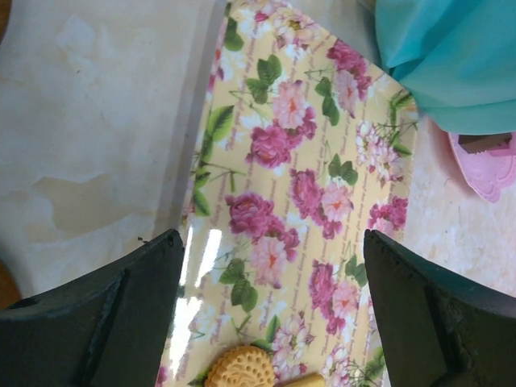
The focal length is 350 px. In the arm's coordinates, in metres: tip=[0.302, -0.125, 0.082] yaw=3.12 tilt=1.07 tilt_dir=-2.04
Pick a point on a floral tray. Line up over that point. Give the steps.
Floral tray: at (301, 172)
Going straight down, the gripper lands at: (201, 230)
Gap right in the picture ≈ 0.076 m
Gap up in the picture ≈ 0.039 m
Picture right, in the arm's axes = (cos(yaw), sin(yaw)) = (cos(3.12), sin(3.12)) = (-1.000, 0.022)
Picture up, in the arm's axes = (-sin(yaw), cos(yaw)) = (-0.022, -1.000)
Move = gap right × picture right + gap up × picture up = 0.076 × (-1.000, 0.022) + 0.039 × (-0.022, -1.000) = (-0.077, -0.037) m
Target = tip + move = (0.302, -0.125) + (-0.077, -0.037) = (0.225, -0.162) m
Distance to move = √((-0.077)² + (-0.037)²) = 0.085 m
Lined up to begin with (within 0.02 m)? 0.085 ≥ 0.02, so no
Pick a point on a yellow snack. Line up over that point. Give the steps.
Yellow snack: at (242, 370)
Going straight down, the gripper lands at: (201, 230)
Gap right in the picture ≈ 0.025 m
Gap up in the picture ≈ -0.083 m
Picture right, in the arm's axes = (cos(yaw), sin(yaw)) = (cos(3.12), sin(3.12)) = (-1.000, 0.022)
Picture up, in the arm's axes = (-sin(yaw), cos(yaw)) = (-0.022, -1.000)
Move = gap right × picture right + gap up × picture up = 0.025 × (-1.000, 0.022) + (-0.083) × (-0.022, -1.000) = (-0.023, 0.084) m
Target = tip + move = (0.302, -0.125) + (-0.023, 0.084) = (0.279, -0.041) m
Distance to move = √((-0.023)² + 0.084²) = 0.087 m
Lined up to begin with (within 0.02 m)? 0.087 ≥ 0.02, so no
